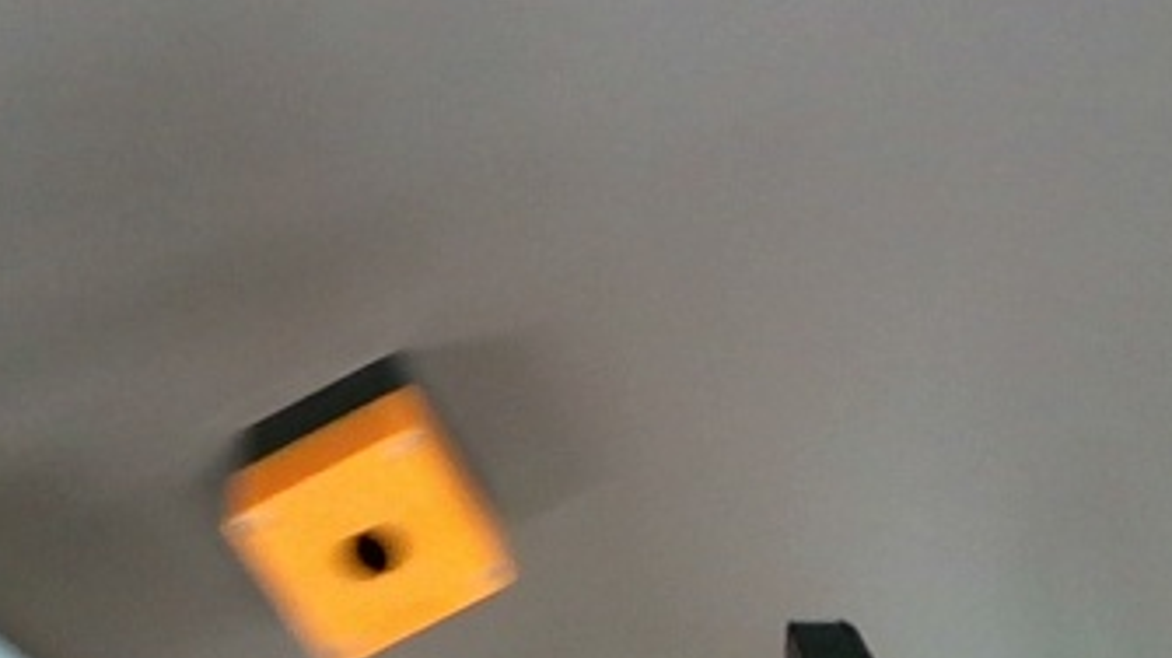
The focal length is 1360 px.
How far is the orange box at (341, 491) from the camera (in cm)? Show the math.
Actual size ≈ 9.8 cm
Opposite edges: (296, 407), (417, 632)
Size in pixels = √((417 − 296)² + (632 − 407)²) = 255 px
Depth = focal length × actual size ÷ size in pixels = 1360 × 9.8 ÷ 255 = 52.3 cm
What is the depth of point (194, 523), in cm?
55.2
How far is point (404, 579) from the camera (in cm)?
50.1
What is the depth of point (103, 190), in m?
0.503
